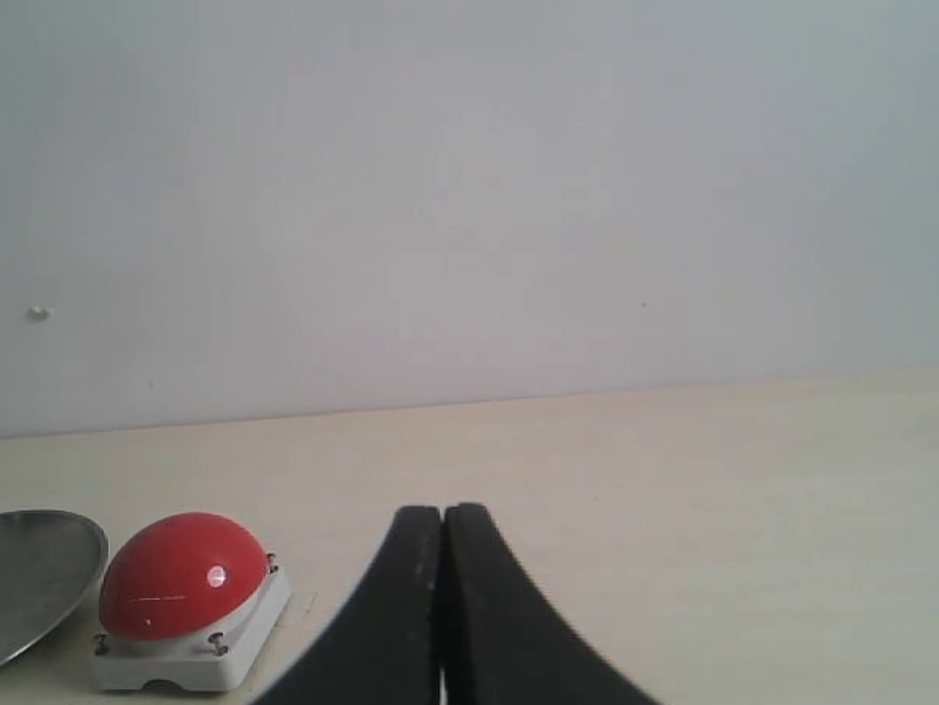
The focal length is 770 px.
required TCP move to reach the red button @ (190, 569): left 5.0 inches; down 7.1 inches; forward 9.7 inches
